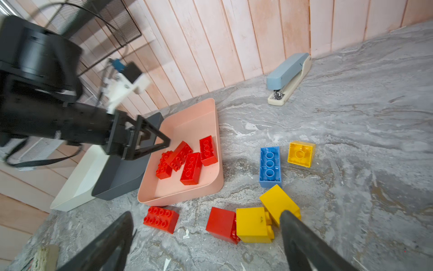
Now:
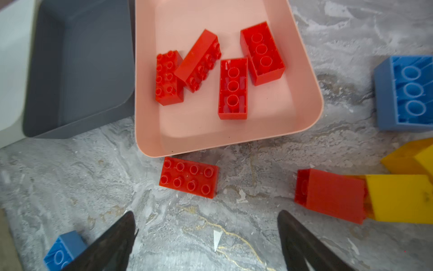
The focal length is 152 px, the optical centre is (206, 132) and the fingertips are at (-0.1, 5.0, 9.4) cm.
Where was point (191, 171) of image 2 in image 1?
[159, 213]
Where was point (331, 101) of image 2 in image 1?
[242, 173]
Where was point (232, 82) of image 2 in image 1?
[190, 164]
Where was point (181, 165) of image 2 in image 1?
[156, 209]
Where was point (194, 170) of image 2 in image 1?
[161, 212]
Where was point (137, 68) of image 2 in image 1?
[150, 159]
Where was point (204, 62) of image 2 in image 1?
[180, 155]
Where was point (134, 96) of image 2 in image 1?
[144, 171]
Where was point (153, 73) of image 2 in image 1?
[159, 162]
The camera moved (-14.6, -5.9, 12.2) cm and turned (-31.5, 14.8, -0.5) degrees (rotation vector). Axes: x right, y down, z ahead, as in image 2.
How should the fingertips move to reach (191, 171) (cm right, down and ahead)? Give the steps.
Match in image 1: (159, 213)
Lens distortion: small
Without the rotation = (159, 213) rotated by (31.5, -14.8, 0.5) degrees = (119, 125)
Parallax in x = 119 − 191 = -72 px
Pixels from centre = 119 − 206 = -87 px
Depth = (focal length × move right − pixels from centre × move ahead) / parallax = (152 × (-14.6) − (-87) × 12.2) / (-72) = (-2219.2 − (-1061.4)) / (-72) = -1157.8 / (-72) = 16.1 cm
Right of the camera ≈ -1.5 cm
Down from the camera ≈ 3.8 cm
From the fingertips = (right, down, depth) − fingertips = (-1.5, 3.8, 16.1) − (-0.1, 5.0, 9.4) = (-1.4, -1.2, 6.7) cm
If I closed now, would that point be between the fingertips? no
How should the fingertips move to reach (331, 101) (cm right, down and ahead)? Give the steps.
Match in image 1: (242, 173)
Lens distortion: small
Without the rotation = (242, 173) rotated by (31.5, -14.8, 0.5) degrees = (201, 87)
Parallax in x = 201 − 331 = -130 px
Pixels from centre = 201 − 206 = -5 px
Depth = (focal length × move right − pixels from centre × move ahead) / parallax = (152 × (-14.6) − (-5) × 12.2) / (-130) = (-2219.2 − (-61)) / (-130) = -2158.2 / (-130) = 16.6 cm
Right of the camera ≈ 13.9 cm
Down from the camera ≈ -3.2 cm
From the fingertips = (right, down, depth) − fingertips = (13.9, -3.2, 16.6) − (-0.1, 5.0, 9.4) = (14.0, -8.2, 7.2) cm
If I closed now, would that point be between the fingertips? no
